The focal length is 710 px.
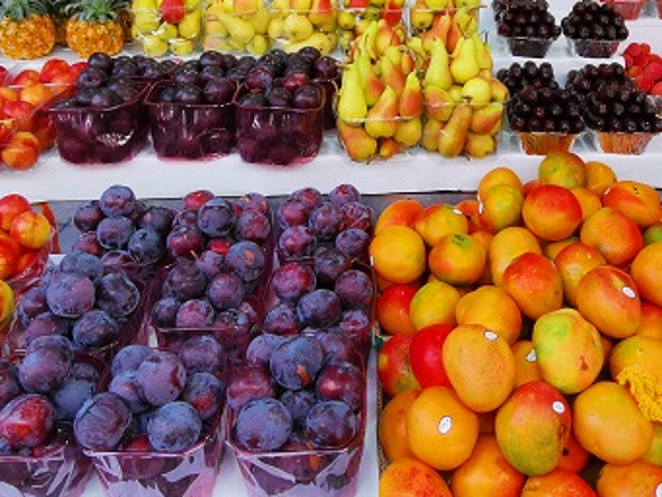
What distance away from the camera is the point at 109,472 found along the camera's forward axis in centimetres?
117

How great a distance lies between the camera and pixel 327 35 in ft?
7.56

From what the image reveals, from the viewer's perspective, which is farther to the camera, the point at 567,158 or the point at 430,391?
the point at 567,158

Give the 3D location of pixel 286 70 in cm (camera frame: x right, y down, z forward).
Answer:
(-12, -50, 196)

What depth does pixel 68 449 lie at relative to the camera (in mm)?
1184

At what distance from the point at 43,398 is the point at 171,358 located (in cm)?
20

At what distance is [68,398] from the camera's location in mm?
1188

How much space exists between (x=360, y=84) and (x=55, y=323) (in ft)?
3.08

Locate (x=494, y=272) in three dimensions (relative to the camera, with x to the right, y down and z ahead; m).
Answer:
(0.33, 0.04, 1.45)

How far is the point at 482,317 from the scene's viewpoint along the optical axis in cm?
126

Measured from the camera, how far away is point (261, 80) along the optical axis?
6.21 feet

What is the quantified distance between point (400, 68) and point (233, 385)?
3.40 feet

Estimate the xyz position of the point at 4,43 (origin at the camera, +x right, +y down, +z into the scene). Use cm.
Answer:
(-109, -70, 238)

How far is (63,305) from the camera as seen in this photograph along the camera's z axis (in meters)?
1.35

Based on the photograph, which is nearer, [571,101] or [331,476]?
[331,476]

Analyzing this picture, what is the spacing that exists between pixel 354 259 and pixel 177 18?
1253mm

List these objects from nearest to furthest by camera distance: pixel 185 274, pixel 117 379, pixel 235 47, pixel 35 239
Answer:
pixel 117 379 < pixel 185 274 < pixel 35 239 < pixel 235 47

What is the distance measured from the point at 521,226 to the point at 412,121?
462 mm

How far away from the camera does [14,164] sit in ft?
6.40

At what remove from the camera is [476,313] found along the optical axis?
1.27 m

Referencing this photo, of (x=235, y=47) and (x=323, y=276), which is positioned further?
(x=235, y=47)

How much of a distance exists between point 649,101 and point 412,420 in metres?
1.29

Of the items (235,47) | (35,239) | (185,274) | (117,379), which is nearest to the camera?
(117,379)
